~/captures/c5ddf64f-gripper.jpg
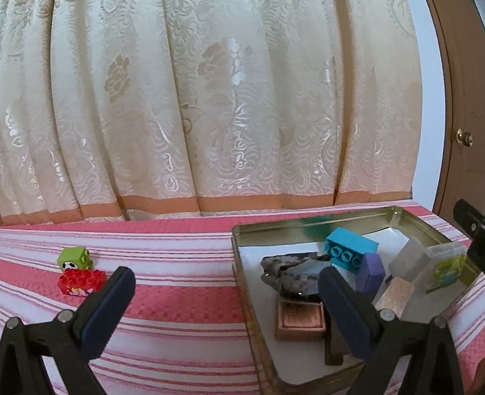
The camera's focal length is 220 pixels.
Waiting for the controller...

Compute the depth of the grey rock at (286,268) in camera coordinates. About 18.2cm
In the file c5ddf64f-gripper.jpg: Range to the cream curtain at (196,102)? About 33.5cm
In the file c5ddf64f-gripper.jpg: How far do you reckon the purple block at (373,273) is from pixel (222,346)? About 15.7cm
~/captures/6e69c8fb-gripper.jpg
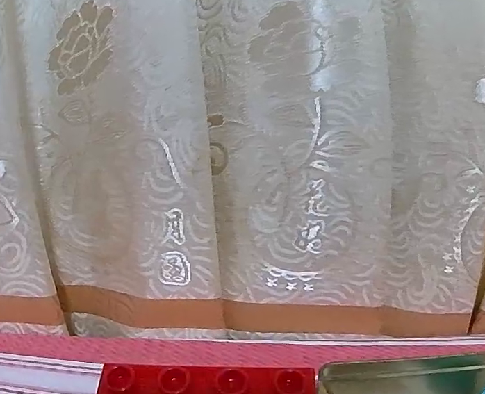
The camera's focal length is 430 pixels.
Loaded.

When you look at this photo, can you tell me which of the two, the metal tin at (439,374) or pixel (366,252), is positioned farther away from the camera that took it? Pixel (366,252)
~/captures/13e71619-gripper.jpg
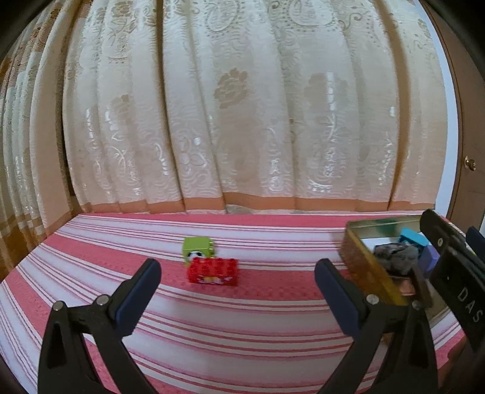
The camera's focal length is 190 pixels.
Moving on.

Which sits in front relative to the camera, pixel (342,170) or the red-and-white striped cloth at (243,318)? The red-and-white striped cloth at (243,318)
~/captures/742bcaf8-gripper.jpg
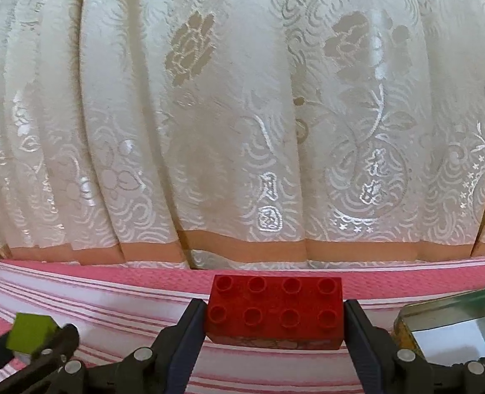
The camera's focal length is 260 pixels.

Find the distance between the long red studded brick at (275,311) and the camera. About 9.9cm
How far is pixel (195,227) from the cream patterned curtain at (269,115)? About 16.8cm
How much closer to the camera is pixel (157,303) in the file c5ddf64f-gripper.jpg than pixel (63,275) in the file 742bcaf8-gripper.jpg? 10.4cm
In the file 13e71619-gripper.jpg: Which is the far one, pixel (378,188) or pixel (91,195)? Pixel (91,195)
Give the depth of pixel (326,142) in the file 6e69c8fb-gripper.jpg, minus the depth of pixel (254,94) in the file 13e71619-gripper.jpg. 6.4cm
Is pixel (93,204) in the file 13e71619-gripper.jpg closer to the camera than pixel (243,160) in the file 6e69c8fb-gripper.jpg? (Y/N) N
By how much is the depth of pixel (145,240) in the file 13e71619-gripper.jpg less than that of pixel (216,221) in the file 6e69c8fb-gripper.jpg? 5.3cm
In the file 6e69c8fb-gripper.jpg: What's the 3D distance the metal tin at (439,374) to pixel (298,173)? About 19.6cm
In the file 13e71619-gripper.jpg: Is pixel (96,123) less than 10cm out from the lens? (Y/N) N
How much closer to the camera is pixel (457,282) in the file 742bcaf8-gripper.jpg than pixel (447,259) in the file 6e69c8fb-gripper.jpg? 16.2cm
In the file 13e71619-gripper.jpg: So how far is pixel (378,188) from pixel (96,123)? About 70.8cm
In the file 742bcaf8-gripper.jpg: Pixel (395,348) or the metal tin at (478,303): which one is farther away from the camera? The metal tin at (478,303)
